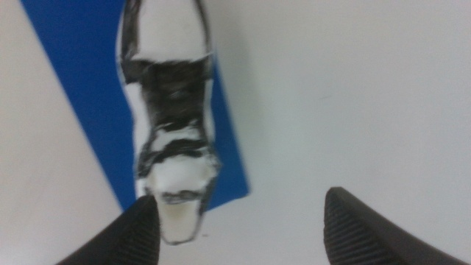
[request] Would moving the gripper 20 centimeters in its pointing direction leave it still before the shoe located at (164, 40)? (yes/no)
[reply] no
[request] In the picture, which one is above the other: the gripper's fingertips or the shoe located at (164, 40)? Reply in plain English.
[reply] The shoe located at (164, 40) appears above the gripper's fingertips in the picture.
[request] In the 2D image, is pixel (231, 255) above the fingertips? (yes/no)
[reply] No.
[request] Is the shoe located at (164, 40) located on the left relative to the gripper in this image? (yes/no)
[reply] yes
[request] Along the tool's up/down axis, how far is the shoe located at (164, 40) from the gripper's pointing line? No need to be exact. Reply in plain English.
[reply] Shift 5 centimeters up to line up.
